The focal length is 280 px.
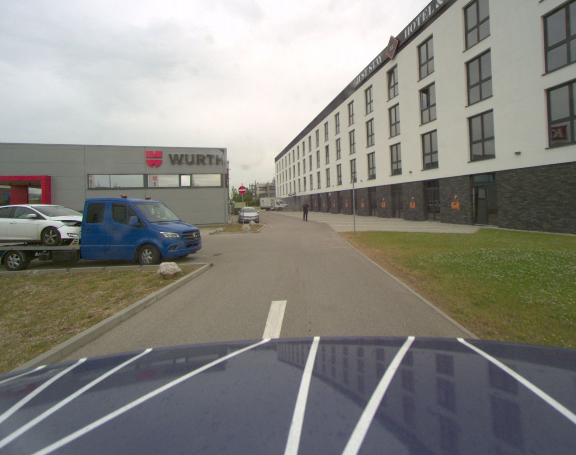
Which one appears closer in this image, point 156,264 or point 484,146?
point 156,264

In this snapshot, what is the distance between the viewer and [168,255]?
9.19 m

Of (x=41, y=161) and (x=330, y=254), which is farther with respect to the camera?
(x=41, y=161)

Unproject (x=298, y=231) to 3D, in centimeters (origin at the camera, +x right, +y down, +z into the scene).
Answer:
(75, 23, 1756)

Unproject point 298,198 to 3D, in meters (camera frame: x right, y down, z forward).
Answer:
(2.39, -5.84, 55.98)

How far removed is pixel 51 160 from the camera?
22100mm

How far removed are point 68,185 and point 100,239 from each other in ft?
55.7

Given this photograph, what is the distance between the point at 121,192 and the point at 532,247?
2567 cm

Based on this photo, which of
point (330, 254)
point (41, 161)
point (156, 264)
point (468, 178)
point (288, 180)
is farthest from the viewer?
point (288, 180)

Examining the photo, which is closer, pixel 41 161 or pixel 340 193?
pixel 41 161

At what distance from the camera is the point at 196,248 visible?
408 inches

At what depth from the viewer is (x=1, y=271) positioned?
36.4 ft

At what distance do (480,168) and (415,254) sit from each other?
9182 millimetres

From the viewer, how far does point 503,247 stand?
28.7 feet

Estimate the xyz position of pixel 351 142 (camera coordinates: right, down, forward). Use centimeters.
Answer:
(729, -952, 3004)

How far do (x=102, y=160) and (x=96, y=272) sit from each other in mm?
16753

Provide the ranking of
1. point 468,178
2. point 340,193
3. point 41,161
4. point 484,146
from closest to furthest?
point 484,146 → point 468,178 → point 41,161 → point 340,193

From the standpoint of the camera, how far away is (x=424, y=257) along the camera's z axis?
26.3ft

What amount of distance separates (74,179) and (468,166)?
27214 mm

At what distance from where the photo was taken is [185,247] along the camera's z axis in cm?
950

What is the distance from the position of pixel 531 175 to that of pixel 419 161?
26.1 ft

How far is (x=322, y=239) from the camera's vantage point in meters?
13.8

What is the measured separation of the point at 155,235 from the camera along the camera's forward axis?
30.1ft
